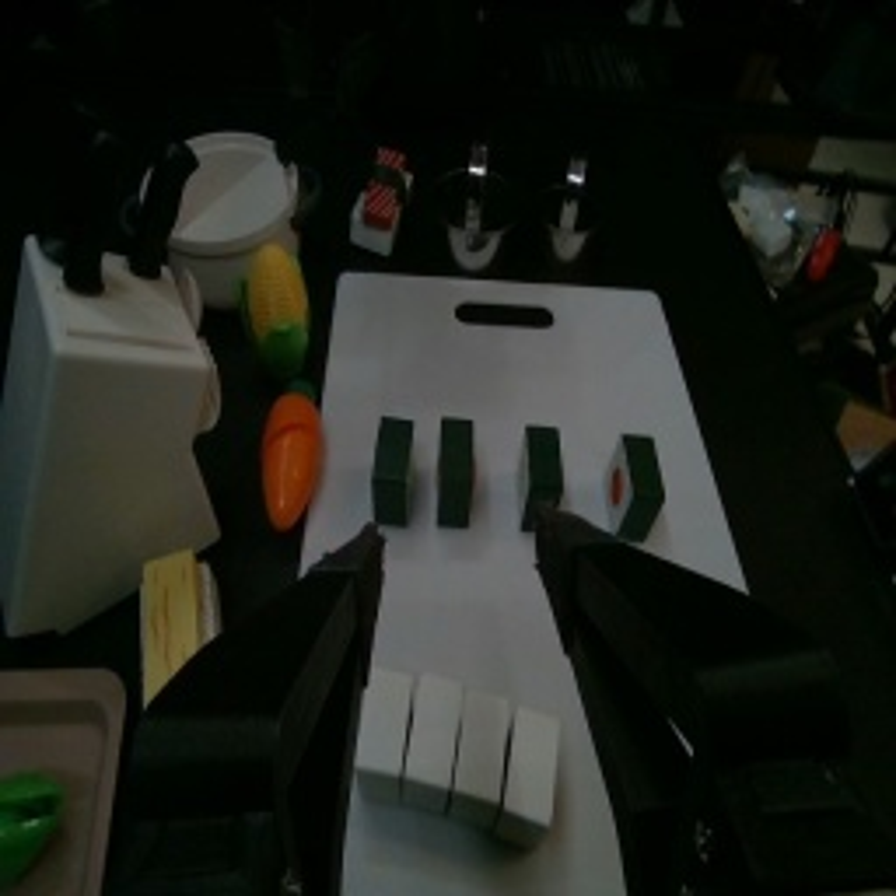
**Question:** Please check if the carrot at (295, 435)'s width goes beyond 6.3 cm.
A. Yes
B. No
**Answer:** B. No

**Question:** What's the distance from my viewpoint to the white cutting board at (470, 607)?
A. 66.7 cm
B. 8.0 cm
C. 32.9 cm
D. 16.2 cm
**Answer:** C. 32.9 cm

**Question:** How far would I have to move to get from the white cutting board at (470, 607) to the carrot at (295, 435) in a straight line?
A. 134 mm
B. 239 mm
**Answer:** A. 134 mm

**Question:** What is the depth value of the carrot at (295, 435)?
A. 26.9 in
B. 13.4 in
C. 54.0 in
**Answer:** B. 13.4 in

